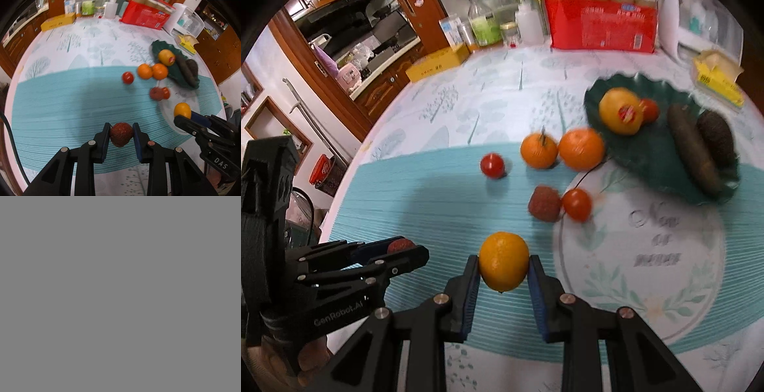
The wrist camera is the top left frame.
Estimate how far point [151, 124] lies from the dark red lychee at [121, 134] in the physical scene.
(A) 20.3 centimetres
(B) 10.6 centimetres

(B) 10.6 centimetres

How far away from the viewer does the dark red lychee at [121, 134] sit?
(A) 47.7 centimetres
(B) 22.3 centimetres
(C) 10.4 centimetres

(C) 10.4 centimetres

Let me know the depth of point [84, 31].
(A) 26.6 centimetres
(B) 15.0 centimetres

(A) 26.6 centimetres

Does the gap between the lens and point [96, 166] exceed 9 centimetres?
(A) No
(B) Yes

(B) Yes

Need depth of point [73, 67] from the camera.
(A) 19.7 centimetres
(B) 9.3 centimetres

(A) 19.7 centimetres

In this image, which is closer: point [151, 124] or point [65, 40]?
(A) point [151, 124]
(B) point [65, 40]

(A) point [151, 124]

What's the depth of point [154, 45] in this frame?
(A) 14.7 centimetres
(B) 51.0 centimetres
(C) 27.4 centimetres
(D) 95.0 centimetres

(C) 27.4 centimetres

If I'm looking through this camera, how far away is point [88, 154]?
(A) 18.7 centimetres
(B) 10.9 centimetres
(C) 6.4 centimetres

(C) 6.4 centimetres

